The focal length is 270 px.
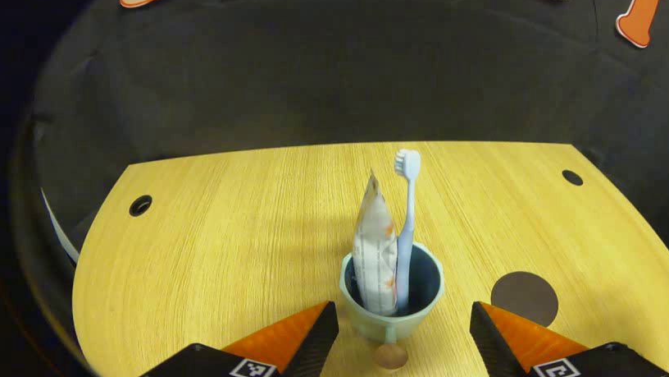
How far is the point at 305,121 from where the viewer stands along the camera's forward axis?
0.444 meters

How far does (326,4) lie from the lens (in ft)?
0.925

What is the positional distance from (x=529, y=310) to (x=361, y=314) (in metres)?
0.213

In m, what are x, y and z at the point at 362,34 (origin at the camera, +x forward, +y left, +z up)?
(0.318, -0.025, 0.251)

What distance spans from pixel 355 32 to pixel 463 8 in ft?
0.538

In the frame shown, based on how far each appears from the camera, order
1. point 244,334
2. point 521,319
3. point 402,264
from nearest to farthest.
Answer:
point 521,319 < point 402,264 < point 244,334

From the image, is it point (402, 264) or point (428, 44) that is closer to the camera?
point (402, 264)

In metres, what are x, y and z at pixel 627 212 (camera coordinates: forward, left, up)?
(0.277, -0.586, -0.056)

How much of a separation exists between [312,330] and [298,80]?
0.379m

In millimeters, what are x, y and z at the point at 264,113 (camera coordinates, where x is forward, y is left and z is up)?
(429, 127, 143)

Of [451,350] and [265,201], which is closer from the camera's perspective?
[451,350]

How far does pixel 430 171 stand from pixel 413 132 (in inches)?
3.65

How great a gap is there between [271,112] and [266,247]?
0.824 ft

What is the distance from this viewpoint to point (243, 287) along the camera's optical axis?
0.282 m

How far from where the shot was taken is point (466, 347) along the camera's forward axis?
19.6cm

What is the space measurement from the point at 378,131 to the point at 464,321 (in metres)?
0.367

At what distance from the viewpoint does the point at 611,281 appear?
0.637 ft

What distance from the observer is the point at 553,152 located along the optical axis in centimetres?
43.9

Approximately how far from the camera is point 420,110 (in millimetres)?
410

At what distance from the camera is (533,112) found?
1.307 feet

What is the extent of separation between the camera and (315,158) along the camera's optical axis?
458 millimetres

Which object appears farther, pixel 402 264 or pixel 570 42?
pixel 570 42

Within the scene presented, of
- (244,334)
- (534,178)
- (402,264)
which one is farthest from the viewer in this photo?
(534,178)
